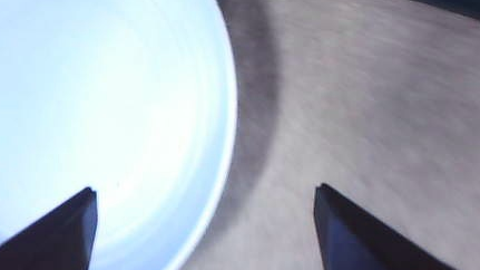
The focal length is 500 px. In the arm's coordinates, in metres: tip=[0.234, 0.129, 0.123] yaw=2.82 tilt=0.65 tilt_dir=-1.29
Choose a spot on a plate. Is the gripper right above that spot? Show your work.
Plate: at (51, 95)
Where the gripper would land: (295, 185)
Error right in the image ≈ -0.122 m
Error up in the image ≈ 0.041 m
Image right, in the arm's axes = (cos(yaw), sin(yaw)) = (cos(2.82), sin(2.82)) = (-0.949, 0.316)
Image up, in the arm's axes = (-sin(yaw), cos(yaw)) = (-0.316, -0.949)
Move = error right * image right + error up * image up = -0.122 * (-0.949, 0.316) + 0.041 * (-0.316, -0.949) = (0.103, -0.077) m
Goal = tip + move = (0.234, 0.129) + (0.103, -0.077) = (0.337, 0.052) m
Length of the move = sqrt(0.103^2 + (-0.077)^2) = 0.129 m
Lined up (within 0.02 m)? 0.129 >= 0.02, so no
